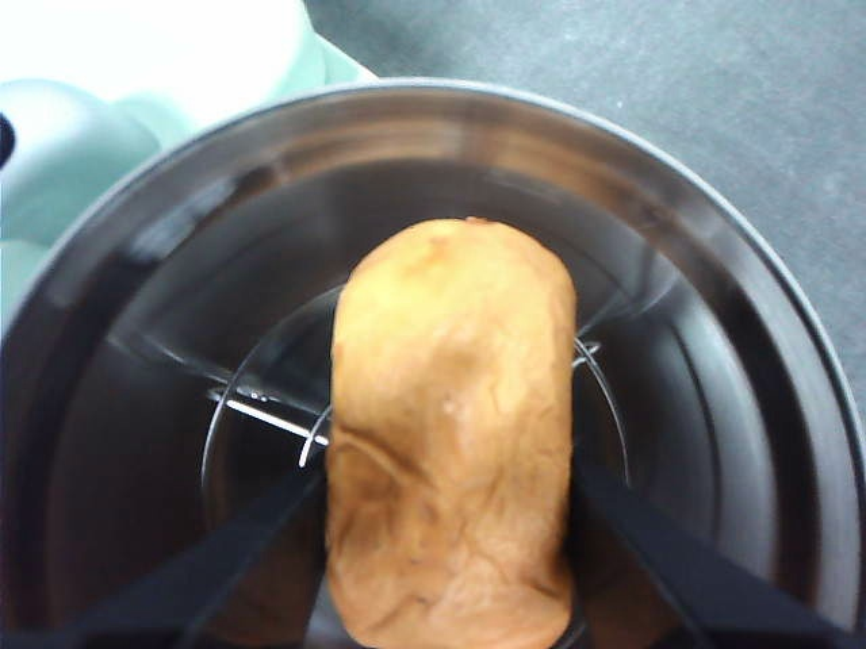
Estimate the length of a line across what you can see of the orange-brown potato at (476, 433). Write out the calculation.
Physical size ≈ 4.4 cm
Endpoints: (331, 432), (572, 434)
Size in pixels = √((572 − 331)² + (434 − 432)²) = 241 px
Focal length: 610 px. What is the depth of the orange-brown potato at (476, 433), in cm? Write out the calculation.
Distance from the camera = focal length × physical size ÷ size in pixels = 610 × 4.4 ÷ 241 = 11.1 cm
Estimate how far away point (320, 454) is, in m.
0.12
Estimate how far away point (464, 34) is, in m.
0.26
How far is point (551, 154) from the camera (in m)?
0.12
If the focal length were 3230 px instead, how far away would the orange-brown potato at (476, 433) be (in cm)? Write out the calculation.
Distance from the camera = focal length × physical size ÷ size in pixels = 3230 × 4.4 ÷ 241 = 59.0 cm
